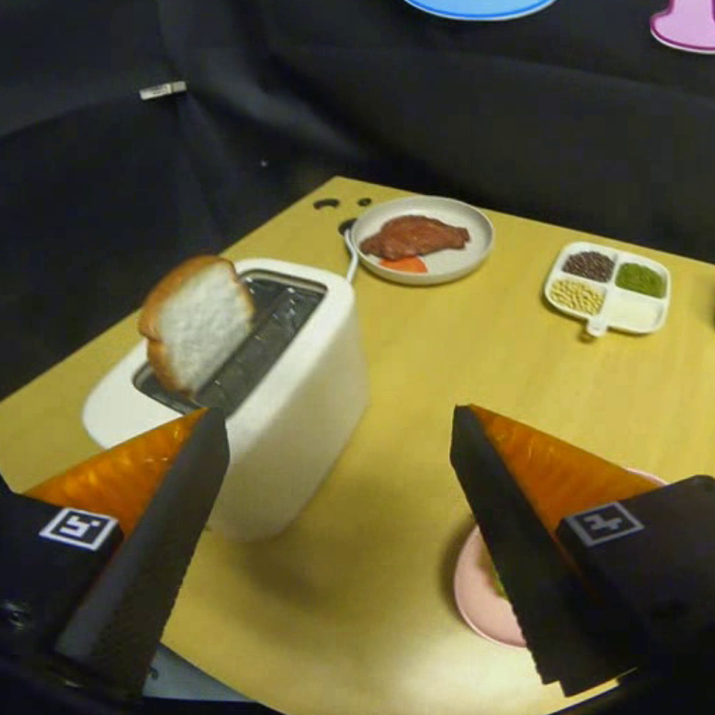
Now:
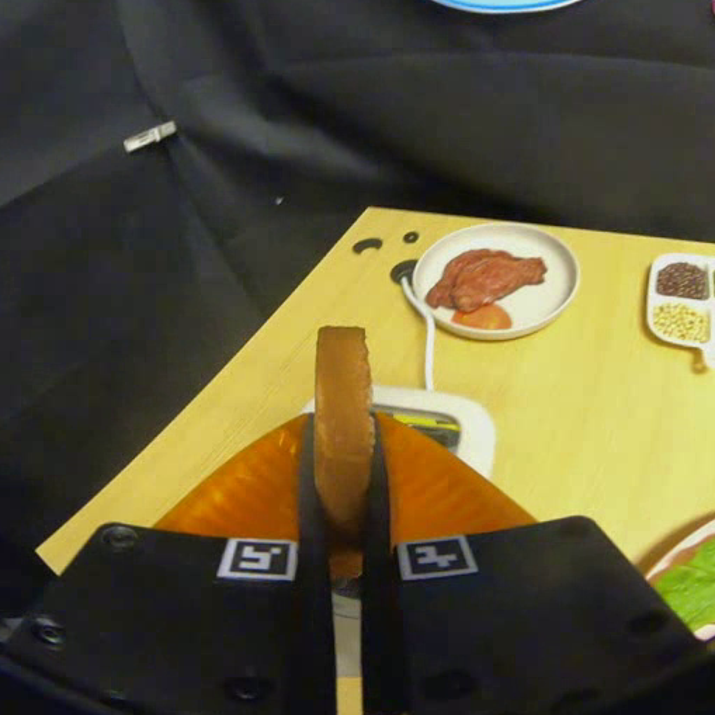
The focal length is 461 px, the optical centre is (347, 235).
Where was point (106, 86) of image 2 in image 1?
[132, 43]
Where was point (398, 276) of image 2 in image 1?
[344, 228]
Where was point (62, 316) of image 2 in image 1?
[54, 231]
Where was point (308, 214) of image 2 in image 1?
[285, 175]
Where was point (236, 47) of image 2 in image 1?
[249, 25]
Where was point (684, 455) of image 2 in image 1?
[549, 400]
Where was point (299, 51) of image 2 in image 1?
[300, 35]
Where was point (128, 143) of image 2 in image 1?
[143, 93]
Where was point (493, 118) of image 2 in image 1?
[449, 109]
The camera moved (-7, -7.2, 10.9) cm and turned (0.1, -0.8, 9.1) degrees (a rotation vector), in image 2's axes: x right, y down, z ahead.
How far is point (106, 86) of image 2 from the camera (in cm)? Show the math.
Match in image 1: (132, 43)
Lens distortion: too large to triangulate
Depth ≈ 66.6 cm
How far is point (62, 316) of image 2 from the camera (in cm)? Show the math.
Match in image 1: (54, 231)
Lens distortion: too large to triangulate
Depth ≈ 63.1 cm
